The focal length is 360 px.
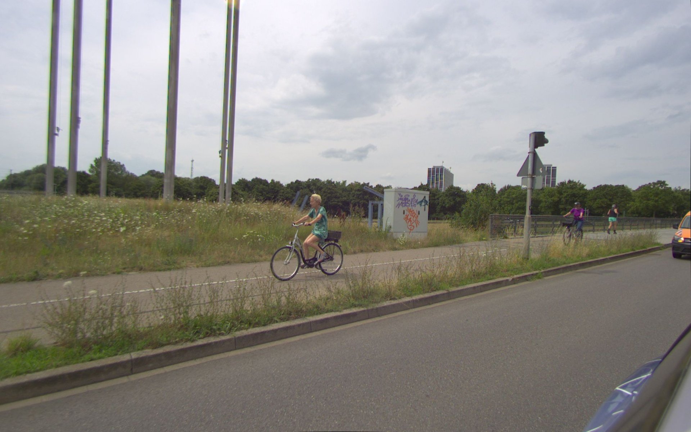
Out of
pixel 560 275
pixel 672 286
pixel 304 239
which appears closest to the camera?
pixel 304 239

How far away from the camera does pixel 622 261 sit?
38.1ft

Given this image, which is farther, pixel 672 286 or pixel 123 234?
pixel 123 234

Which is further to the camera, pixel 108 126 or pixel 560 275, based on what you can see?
pixel 108 126

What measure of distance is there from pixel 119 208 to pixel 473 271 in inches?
438

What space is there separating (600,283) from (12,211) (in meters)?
17.0

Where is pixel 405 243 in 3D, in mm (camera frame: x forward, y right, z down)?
(12488, 2247, 1073)

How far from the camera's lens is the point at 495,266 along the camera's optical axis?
833cm

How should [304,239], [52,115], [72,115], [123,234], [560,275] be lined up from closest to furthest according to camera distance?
[304,239]
[560,275]
[123,234]
[72,115]
[52,115]

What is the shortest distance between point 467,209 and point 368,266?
14.0 m

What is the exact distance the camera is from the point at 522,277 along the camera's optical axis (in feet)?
26.5

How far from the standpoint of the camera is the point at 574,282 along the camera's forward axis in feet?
26.0

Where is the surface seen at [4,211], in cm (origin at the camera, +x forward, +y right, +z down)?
(1165, -1097, -2)

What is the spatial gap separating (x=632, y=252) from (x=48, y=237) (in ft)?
63.0

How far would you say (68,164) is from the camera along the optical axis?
553 inches

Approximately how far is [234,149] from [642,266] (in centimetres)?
1667

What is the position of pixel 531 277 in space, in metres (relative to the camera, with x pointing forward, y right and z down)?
(8.32, 4.45, 1.46)

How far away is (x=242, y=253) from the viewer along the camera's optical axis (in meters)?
8.70

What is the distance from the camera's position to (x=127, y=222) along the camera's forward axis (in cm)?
1160

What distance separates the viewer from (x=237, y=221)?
40.1 feet

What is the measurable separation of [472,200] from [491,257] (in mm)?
12944

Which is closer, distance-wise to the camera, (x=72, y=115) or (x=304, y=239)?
(x=304, y=239)

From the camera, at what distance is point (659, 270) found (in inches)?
389
